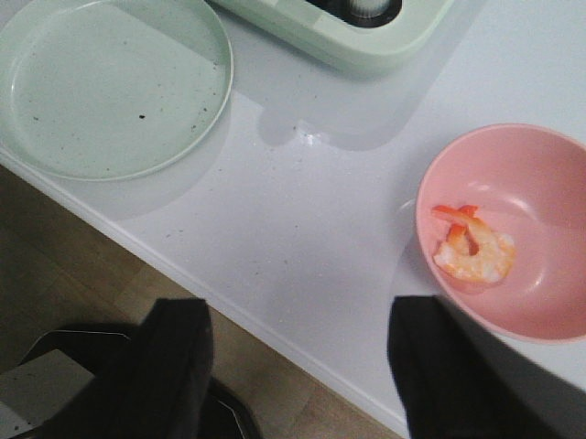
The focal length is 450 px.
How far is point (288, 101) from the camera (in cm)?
35.9
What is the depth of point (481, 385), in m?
0.081
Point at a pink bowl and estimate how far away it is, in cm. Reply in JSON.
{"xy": [522, 173], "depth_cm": 31.2}
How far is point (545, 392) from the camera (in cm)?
7.1
